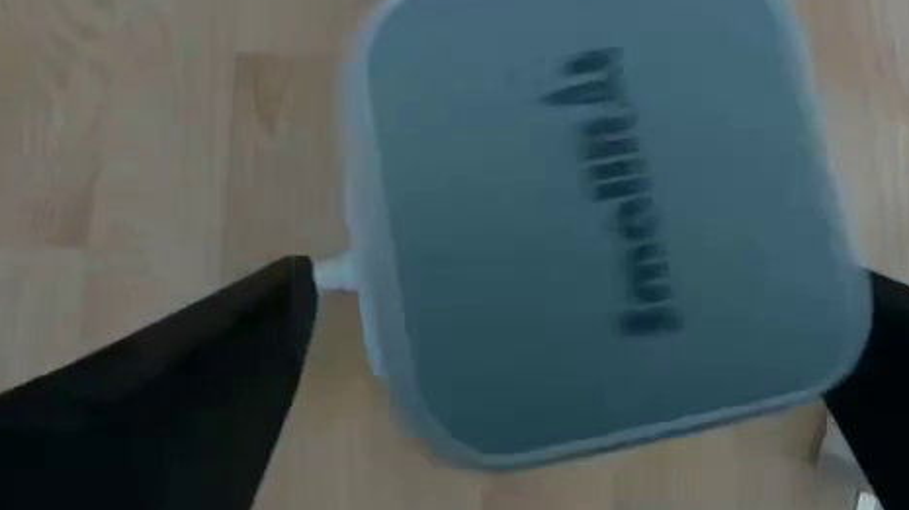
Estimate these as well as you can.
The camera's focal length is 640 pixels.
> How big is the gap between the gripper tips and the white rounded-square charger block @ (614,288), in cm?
approx 4.1 cm
